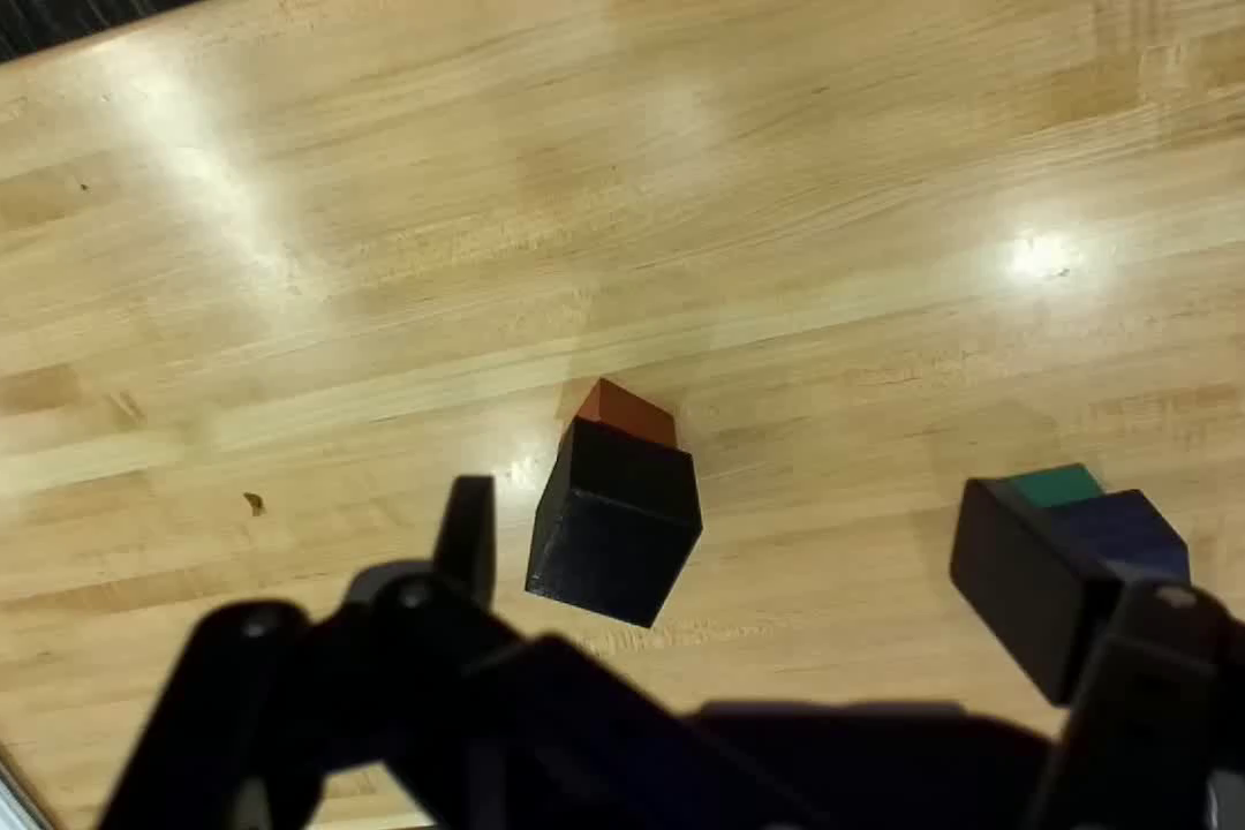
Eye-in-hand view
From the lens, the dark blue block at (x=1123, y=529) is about 0.43 m away.
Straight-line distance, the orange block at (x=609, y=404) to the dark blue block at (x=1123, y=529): 0.27 m.
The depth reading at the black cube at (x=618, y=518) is 0.39 m.
